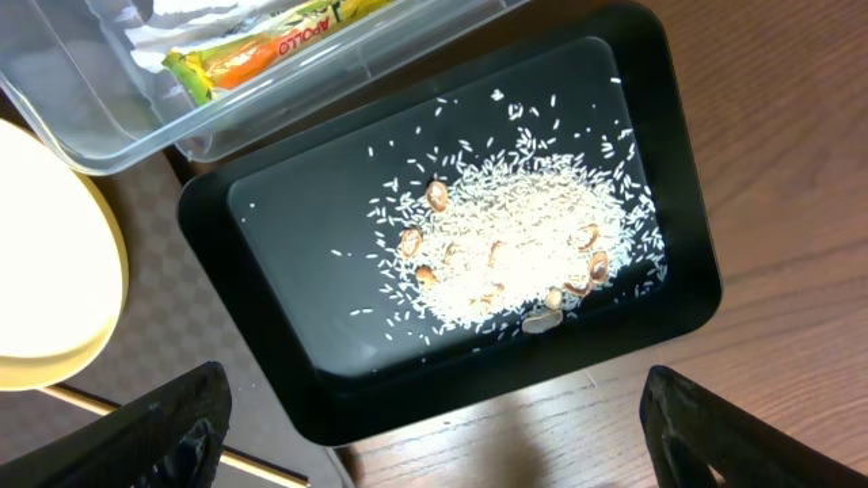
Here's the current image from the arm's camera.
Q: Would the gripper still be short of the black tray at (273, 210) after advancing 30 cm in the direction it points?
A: No.
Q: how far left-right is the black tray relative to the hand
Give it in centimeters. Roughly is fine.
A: 10 left
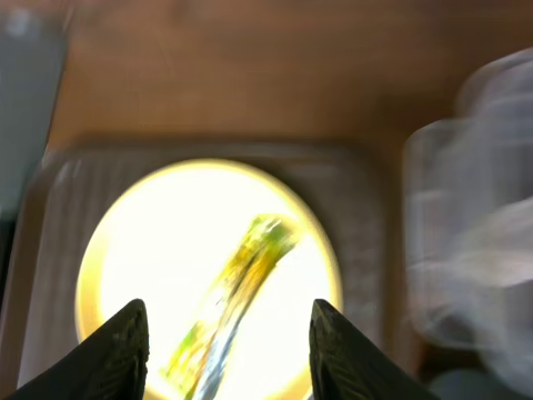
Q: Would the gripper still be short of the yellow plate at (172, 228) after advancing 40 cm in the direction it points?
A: No.
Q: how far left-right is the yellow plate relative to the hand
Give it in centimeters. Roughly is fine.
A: 4 left
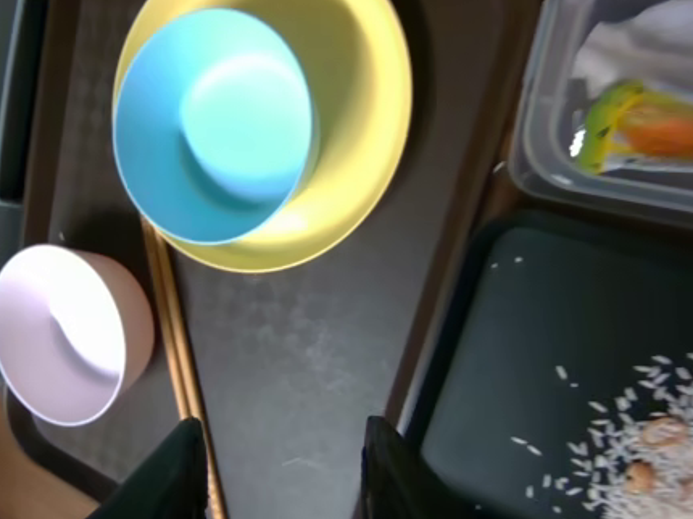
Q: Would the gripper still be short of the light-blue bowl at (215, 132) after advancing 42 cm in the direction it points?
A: No.
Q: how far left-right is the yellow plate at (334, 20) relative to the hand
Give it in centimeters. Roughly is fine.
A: 3 right
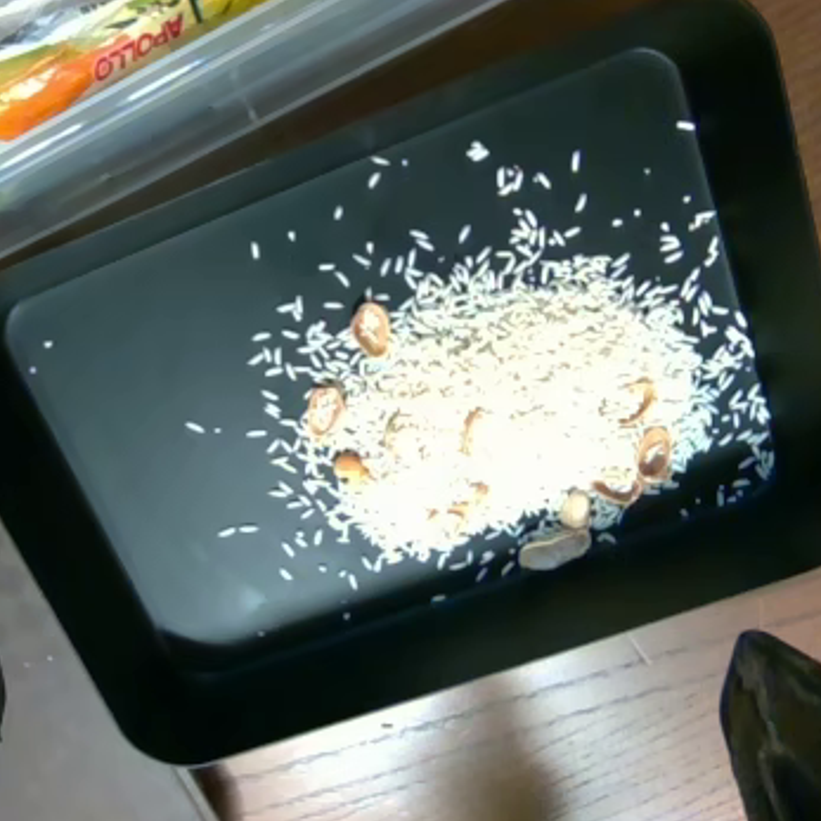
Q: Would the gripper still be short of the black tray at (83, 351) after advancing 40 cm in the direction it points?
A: No.
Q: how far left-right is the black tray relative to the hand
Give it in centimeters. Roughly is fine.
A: 10 left
